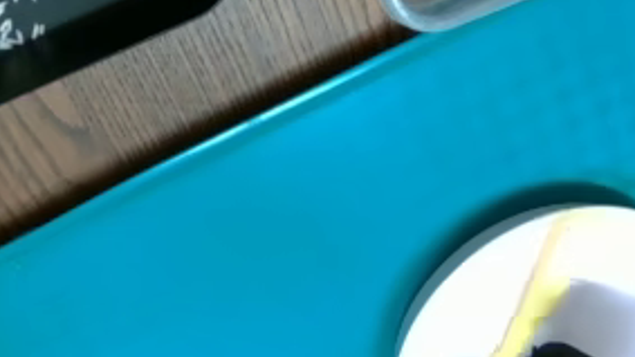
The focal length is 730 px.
<question>From the camera, how far is the surface at column 5, row 77?</question>
<answer>28.6 cm</answer>
<question>From the camera, how far is the surface at column 88, row 151?</question>
<answer>32.6 cm</answer>
<question>From the camera, how far is the surface at column 63, row 203?</question>
<answer>33.4 cm</answer>
<question>From the camera, how far is the surface at column 292, row 331?</question>
<answer>40.5 cm</answer>
<question>From the camera, how far is the surface at column 283, row 214?</question>
<answer>37.3 cm</answer>
